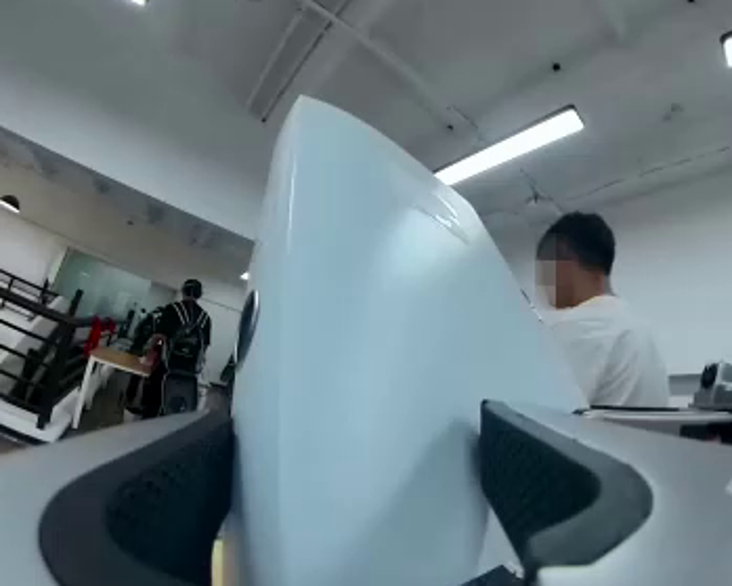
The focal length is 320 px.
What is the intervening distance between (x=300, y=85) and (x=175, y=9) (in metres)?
1.415

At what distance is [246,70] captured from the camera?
8.511ft

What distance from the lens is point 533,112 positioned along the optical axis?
7.768 ft

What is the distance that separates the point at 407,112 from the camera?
2.775 meters

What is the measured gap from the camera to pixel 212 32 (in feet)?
7.147

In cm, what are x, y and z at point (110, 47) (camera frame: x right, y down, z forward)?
(-255.3, -235.3, 204.8)

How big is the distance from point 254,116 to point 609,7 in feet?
10.886

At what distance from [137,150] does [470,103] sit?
3073 mm

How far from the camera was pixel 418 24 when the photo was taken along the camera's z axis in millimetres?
1868

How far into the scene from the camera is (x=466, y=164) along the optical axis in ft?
7.906

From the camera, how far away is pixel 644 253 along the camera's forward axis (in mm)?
2570

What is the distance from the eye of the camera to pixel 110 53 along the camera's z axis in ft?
6.768

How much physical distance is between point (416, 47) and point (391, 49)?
0.687ft

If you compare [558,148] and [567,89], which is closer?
[567,89]

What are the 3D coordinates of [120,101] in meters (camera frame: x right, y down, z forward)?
(-2.309, -1.727, 2.188)

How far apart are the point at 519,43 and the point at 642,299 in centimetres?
259.1

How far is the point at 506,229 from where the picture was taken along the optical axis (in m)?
3.884

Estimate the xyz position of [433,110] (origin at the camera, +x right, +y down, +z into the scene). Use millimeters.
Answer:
(645, -1723, 2673)

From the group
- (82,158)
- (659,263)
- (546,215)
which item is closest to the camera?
(82,158)

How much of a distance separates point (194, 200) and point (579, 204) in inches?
157.52

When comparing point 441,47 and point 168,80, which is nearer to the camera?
point 441,47

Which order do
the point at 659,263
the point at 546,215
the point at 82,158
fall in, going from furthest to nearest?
1. the point at 546,215
2. the point at 659,263
3. the point at 82,158
